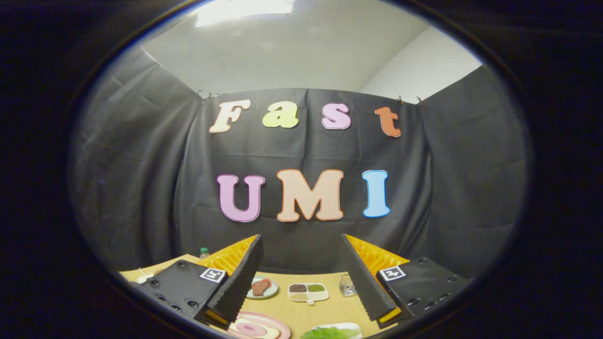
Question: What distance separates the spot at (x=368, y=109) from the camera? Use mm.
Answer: The spot at (x=368, y=109) sits 978mm from the camera.

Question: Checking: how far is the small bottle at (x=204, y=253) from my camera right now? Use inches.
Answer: The small bottle at (x=204, y=253) has a depth from the camera of 16.9in.

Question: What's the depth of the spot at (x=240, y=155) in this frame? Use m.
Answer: The estimated depth of the spot at (x=240, y=155) from the camera is 0.849m.

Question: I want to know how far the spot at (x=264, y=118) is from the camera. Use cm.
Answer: The range from the camera to the spot at (x=264, y=118) is 92.2cm.

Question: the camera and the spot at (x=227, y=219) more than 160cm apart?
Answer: No

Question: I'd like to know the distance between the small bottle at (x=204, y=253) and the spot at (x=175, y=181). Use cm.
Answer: As the crow flies, the small bottle at (x=204, y=253) to the spot at (x=175, y=181) is 67.1cm.

